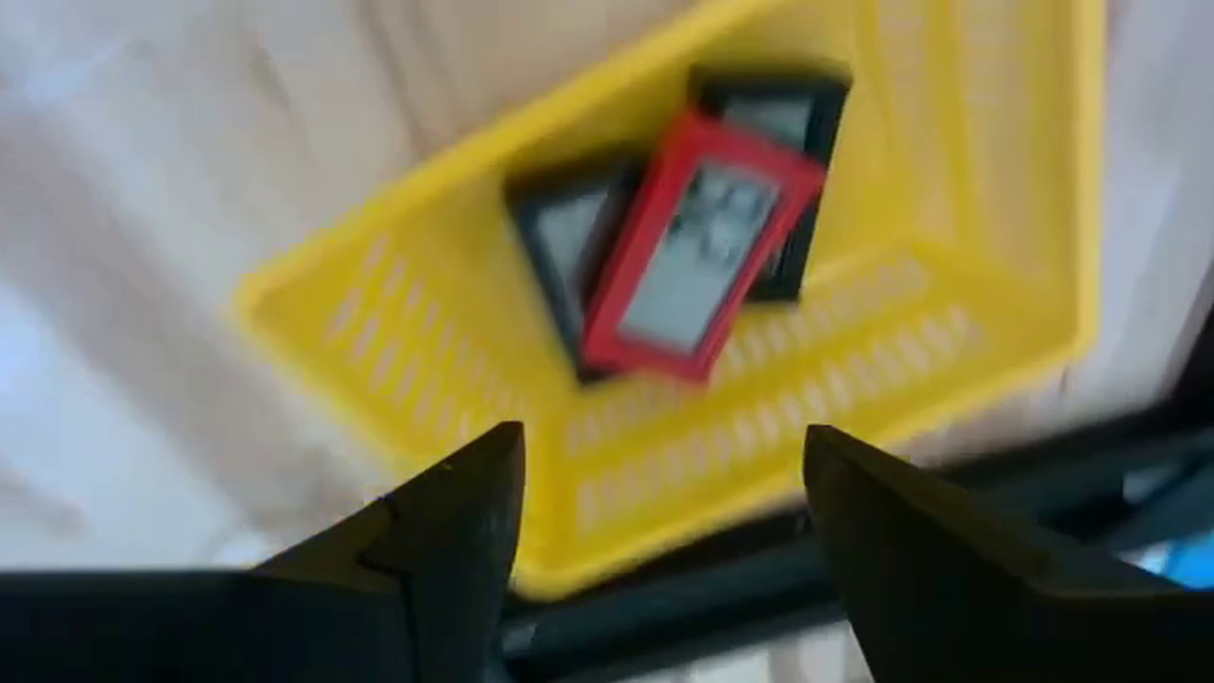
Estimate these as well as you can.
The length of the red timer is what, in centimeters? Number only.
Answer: 6.2
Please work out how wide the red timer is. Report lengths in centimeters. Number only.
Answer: 3.4
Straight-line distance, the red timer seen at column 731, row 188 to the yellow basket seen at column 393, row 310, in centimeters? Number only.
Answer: 8.3
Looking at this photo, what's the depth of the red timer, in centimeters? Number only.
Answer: 13.8
